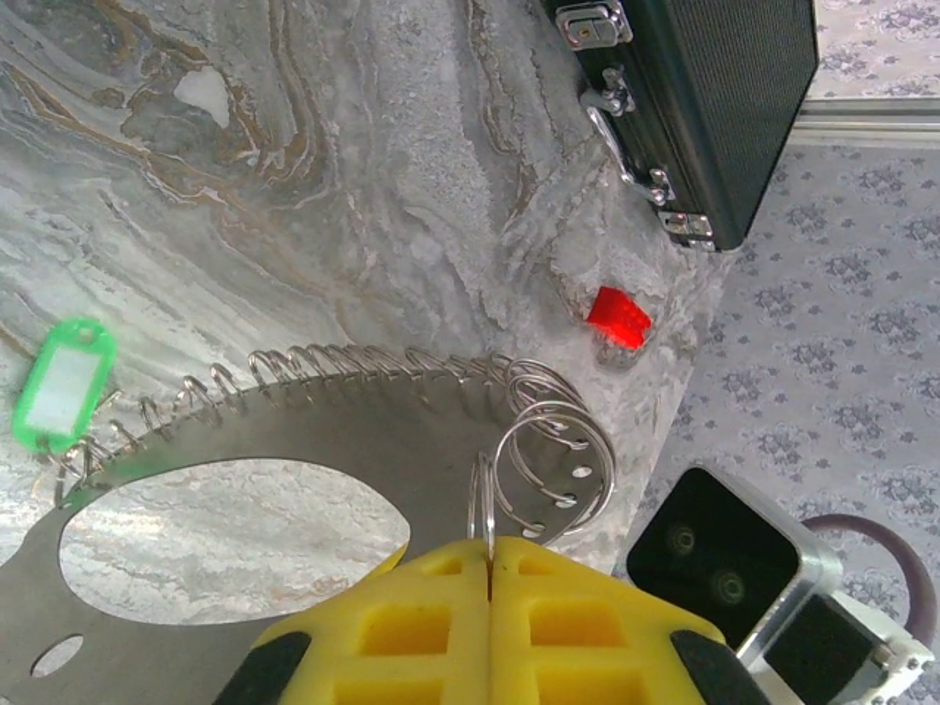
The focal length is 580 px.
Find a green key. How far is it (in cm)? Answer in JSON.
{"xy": [65, 382], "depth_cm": 21.1}
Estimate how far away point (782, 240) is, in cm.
74.0
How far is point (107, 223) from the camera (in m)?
0.207
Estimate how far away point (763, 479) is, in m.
0.671
